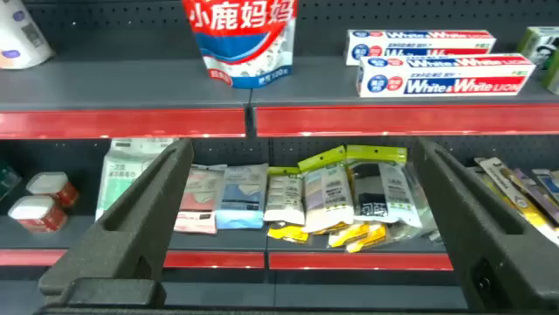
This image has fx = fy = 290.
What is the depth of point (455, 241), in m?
0.10
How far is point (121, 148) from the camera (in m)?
0.79
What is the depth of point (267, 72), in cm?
42.0
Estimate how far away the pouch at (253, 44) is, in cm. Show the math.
Actual size ≈ 13.4 cm
Opposite edges: (197, 44), (293, 44)
Size in the image = 293 - 197 = 96 px
Depth = focal length * actual size / size in the image = 290 * 13.4 / 96 = 40.5 cm
